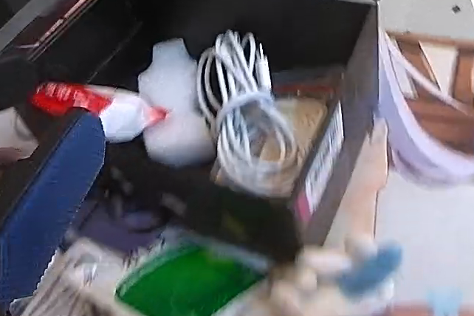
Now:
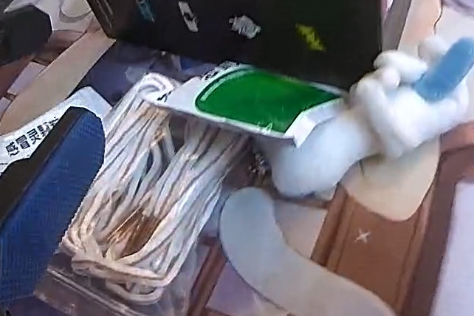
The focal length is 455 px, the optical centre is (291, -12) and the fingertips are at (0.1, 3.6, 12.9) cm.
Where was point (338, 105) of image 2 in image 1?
[258, 293]
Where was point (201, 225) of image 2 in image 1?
out of view
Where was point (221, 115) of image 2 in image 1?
[138, 312]
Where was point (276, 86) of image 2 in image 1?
[200, 273]
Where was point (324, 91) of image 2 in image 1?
[251, 268]
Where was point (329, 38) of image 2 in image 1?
[253, 231]
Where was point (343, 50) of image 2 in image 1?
[266, 243]
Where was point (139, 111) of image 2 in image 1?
[66, 285]
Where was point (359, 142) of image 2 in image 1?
out of view
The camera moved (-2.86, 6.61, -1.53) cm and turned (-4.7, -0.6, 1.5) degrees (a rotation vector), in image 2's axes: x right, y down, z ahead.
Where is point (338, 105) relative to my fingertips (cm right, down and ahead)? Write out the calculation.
Match in image 1: (258, 293)
Lens distortion: too large to triangulate
Depth ≈ 18.4 cm
Right of the camera ≈ 2.0 cm
Down from the camera ≈ 4.9 cm
From the fingertips = (right, down, depth) - fingertips = (2.0, 4.9, 18.4) - (0.1, 3.6, 12.9) = (1.9, 1.3, 5.5) cm
Between the fingers? no
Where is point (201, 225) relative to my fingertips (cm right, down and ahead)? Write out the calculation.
Match in image 1: out of view, so can't triangulate
Depth ≈ 16.1 cm
Right of the camera ≈ -3.6 cm
Down from the camera ≈ 9.5 cm
From the fingertips = (right, down, depth) - fingertips = (-3.6, 9.5, 16.1) - (0.1, 3.6, 12.9) = (-3.7, 5.9, 3.2) cm
Between the fingers? no
